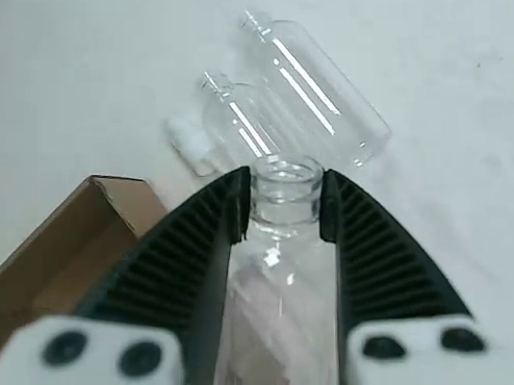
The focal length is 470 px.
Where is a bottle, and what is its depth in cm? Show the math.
Position in the image: (344, 132)
Edge pixels: (278, 112), (333, 63)
Apparent span = √((333 - 278)² + (112 - 63)²) = 74 px
Actual span ≈ 4.8 cm
Depth = focal length × actual span / apparent span = 470 × 4.8 / 74 = 30.5 cm
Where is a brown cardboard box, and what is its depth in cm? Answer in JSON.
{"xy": [99, 223], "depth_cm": 32.9}
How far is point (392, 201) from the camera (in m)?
0.28
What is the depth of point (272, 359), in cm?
27.8
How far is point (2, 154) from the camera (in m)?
0.39
